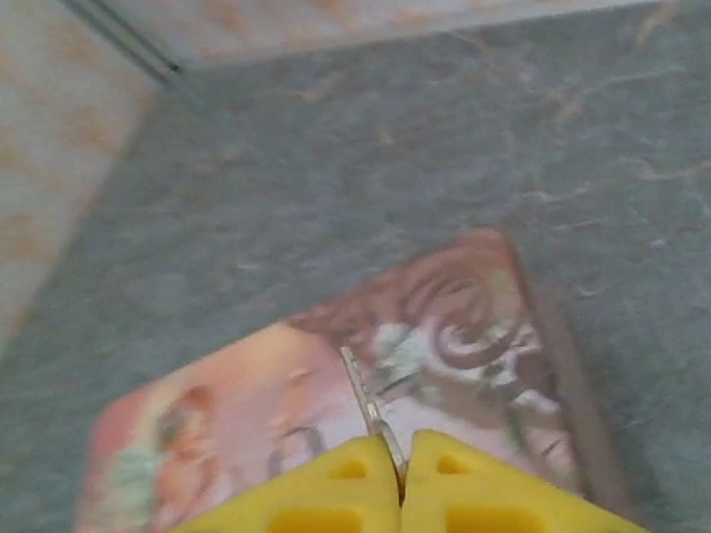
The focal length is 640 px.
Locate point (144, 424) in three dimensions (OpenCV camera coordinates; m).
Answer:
(-0.104, 0.078, 0.331)

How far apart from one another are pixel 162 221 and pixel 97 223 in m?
0.113

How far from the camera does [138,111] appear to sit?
2.537ft

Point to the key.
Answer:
(370, 411)

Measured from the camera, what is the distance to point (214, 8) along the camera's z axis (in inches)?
25.50

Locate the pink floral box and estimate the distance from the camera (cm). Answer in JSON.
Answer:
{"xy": [481, 332], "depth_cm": 24.3}

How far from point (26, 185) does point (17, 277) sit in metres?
0.097

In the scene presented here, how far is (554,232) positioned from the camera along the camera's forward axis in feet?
1.125

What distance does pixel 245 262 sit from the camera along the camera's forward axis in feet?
1.610

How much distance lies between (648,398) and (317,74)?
396mm

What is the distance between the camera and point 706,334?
10.78 inches

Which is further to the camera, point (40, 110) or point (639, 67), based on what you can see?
point (40, 110)

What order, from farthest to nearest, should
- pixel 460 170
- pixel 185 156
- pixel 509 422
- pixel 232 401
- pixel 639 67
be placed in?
pixel 185 156 → pixel 460 170 → pixel 639 67 → pixel 232 401 → pixel 509 422

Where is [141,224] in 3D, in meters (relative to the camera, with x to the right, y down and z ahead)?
(-0.198, -0.039, 0.608)

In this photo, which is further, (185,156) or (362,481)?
(185,156)

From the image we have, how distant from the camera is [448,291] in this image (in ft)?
0.853

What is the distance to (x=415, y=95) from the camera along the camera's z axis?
0.466m

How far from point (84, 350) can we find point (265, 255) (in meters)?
0.199

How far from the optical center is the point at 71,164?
72.5cm
